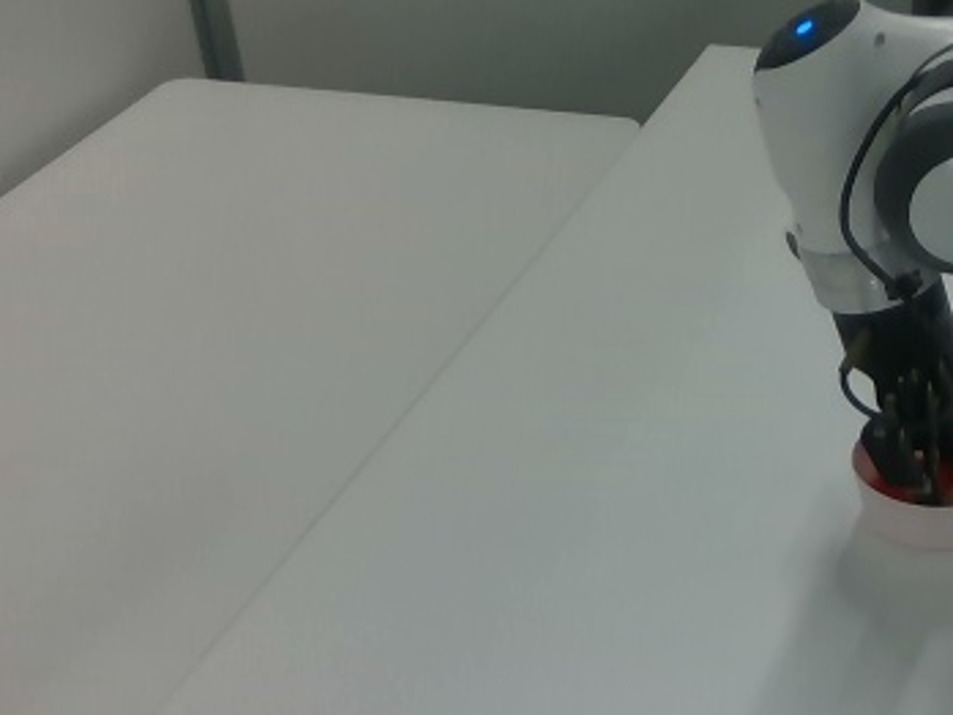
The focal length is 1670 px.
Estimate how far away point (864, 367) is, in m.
1.086
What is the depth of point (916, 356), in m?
1.070
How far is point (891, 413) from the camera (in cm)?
108.7
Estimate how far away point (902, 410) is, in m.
1.090
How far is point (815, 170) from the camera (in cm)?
99.0
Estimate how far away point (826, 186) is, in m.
0.995
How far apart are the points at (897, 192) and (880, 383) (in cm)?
20.4
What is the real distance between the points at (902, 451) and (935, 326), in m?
0.084
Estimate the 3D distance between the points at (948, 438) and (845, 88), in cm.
31.0
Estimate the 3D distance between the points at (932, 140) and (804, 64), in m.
0.109
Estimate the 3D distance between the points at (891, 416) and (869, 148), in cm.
18.7
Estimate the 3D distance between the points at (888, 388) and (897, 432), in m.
0.032
